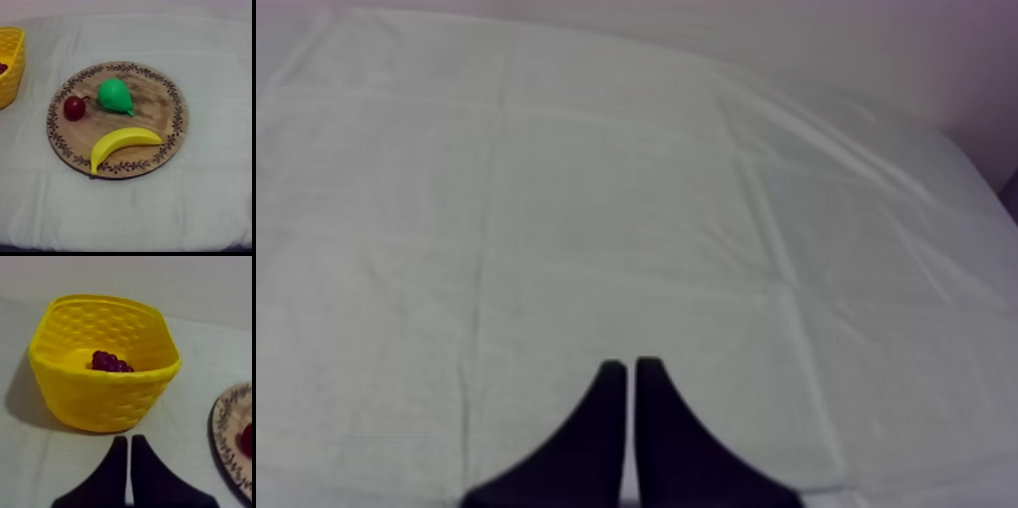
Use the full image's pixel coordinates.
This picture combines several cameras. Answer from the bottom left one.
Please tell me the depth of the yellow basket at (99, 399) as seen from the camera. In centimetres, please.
29.7 cm
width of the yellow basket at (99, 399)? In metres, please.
0.173 m
